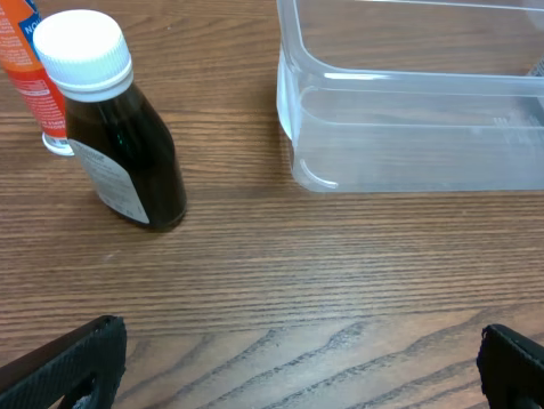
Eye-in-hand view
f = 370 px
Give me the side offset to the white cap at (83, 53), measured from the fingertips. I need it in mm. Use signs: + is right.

-75

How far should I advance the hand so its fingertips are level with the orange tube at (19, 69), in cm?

12.6

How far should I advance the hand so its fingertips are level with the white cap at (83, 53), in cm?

6.6

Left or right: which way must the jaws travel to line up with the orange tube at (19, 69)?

left

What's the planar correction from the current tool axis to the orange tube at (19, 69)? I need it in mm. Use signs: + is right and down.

-142, -53

